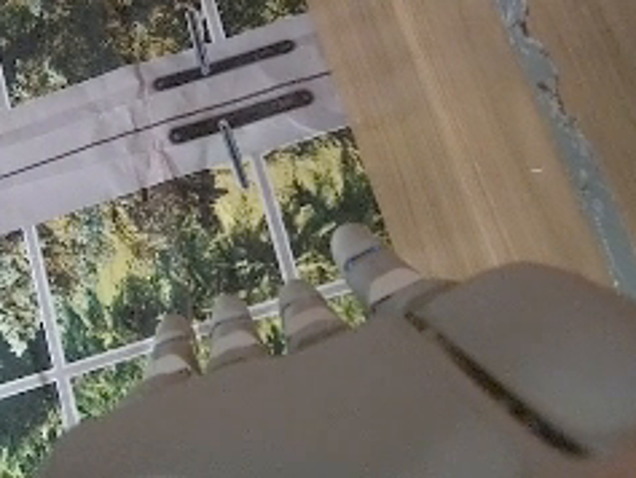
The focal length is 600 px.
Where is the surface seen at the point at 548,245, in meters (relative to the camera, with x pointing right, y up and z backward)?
(0.091, -0.001, -0.293)

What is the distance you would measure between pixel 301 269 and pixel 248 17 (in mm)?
207

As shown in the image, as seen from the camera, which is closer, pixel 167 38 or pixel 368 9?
pixel 368 9

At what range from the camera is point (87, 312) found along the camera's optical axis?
457 mm

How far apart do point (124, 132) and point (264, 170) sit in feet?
0.40

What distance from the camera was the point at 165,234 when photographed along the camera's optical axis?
477mm

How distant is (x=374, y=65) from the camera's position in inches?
16.53

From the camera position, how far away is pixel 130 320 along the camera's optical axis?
1.521ft

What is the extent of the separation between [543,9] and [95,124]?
353 mm

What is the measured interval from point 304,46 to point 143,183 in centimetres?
17.6

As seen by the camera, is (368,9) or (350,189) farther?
(350,189)

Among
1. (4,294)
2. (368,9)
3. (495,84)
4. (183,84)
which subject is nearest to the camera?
(495,84)

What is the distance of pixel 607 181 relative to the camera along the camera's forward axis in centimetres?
24.2

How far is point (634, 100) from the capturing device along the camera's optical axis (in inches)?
8.54

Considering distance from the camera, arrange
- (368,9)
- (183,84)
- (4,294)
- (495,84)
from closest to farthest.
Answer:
(495,84), (368,9), (4,294), (183,84)

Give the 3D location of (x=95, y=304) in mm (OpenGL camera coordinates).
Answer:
(-180, -50, -459)

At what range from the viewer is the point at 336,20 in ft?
1.52

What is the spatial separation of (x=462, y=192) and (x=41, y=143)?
32.9cm

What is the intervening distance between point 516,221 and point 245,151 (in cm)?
24.6

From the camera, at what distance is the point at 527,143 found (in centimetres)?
28.0

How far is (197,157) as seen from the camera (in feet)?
1.61

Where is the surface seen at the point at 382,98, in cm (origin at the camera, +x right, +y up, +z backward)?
(3.8, 8.7, -42.5)
